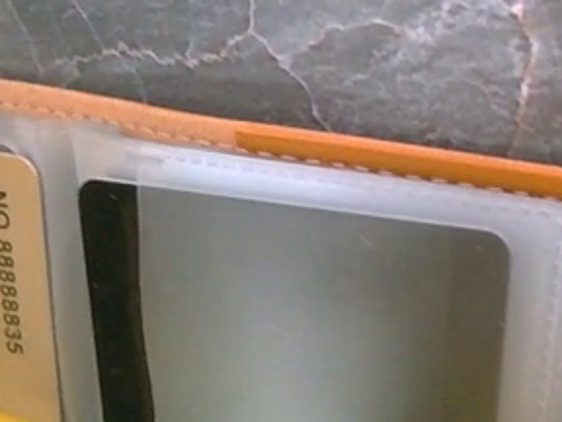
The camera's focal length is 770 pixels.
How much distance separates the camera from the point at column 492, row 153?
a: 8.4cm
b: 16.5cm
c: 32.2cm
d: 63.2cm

a

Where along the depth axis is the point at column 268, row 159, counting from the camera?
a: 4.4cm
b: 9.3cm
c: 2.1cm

b

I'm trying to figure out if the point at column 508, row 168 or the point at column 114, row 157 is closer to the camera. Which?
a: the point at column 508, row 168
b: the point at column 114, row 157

a

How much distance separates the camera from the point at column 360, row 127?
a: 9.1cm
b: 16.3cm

a

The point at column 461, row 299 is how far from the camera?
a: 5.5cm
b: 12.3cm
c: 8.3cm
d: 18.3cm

c

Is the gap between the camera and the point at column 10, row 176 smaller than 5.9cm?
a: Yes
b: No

b

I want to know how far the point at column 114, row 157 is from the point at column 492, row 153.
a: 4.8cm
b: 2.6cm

a

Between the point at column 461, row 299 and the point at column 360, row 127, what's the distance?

2.4cm

